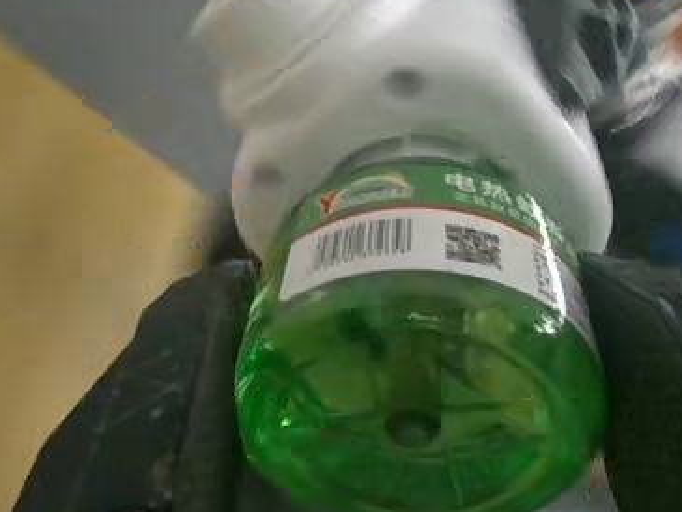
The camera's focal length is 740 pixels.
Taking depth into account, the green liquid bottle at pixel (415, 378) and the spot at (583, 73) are 0.067 m apart.
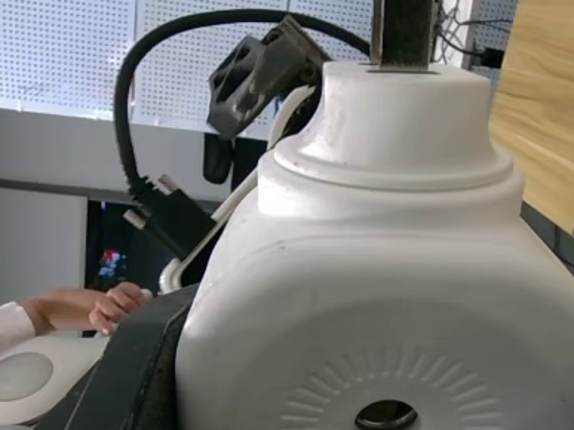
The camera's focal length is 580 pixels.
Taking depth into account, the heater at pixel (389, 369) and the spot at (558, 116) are 0.526 m apart.
